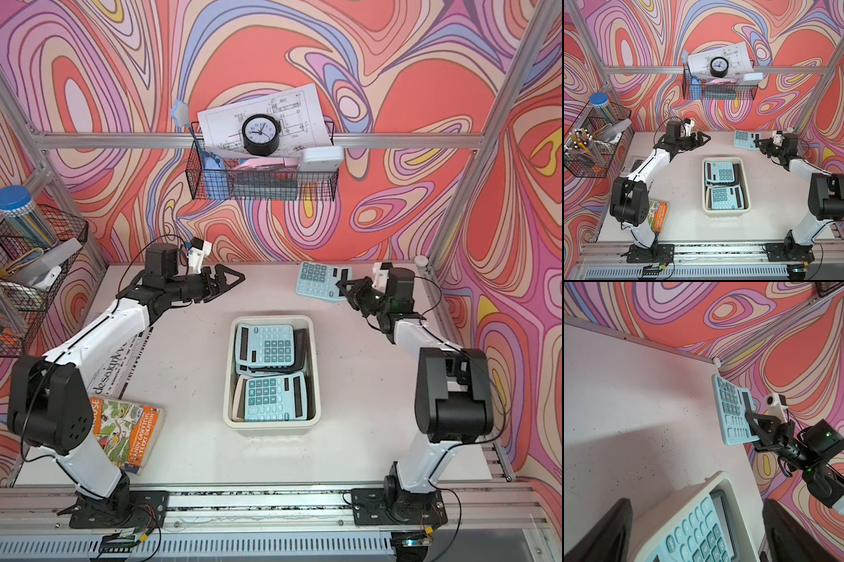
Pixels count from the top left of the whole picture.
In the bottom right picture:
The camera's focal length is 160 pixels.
Horizontally, the calculator near (730, 412) is offset from the gripper to the right.
